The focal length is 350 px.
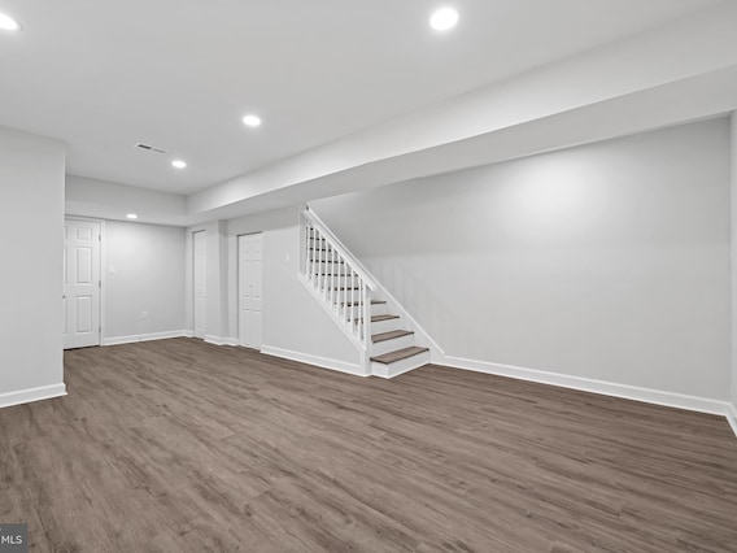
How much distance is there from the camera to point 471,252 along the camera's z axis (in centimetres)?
464

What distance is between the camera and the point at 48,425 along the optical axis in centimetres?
276

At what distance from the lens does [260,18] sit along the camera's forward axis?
196 cm

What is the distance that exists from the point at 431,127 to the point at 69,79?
2.83 metres

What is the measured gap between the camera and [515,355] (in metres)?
4.30

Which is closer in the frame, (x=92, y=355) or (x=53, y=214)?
(x=53, y=214)

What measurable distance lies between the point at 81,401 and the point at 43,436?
846 millimetres

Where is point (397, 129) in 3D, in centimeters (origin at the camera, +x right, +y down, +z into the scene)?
(26, -136, 321)

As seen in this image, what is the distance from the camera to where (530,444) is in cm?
257

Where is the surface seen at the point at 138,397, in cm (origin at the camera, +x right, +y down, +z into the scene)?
(-237, 124, 344)

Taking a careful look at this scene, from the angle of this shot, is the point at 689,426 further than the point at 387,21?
Yes

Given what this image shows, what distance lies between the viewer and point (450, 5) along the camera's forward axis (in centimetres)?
191

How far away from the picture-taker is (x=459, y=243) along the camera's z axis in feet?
15.5

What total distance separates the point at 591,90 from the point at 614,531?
2.49 m

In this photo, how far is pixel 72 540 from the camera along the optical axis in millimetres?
1519

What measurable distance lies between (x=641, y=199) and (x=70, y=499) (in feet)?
16.5

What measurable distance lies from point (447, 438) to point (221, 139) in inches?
142

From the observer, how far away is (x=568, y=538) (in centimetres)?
164

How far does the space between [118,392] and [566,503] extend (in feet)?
13.5

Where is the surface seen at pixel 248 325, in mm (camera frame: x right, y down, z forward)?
(-2166, 872, 6112)

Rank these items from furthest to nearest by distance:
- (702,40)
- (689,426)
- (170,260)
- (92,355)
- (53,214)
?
(170,260) → (92,355) → (53,214) → (689,426) → (702,40)

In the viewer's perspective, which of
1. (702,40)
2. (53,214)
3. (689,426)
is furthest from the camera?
(53,214)

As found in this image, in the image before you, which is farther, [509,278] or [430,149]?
[509,278]
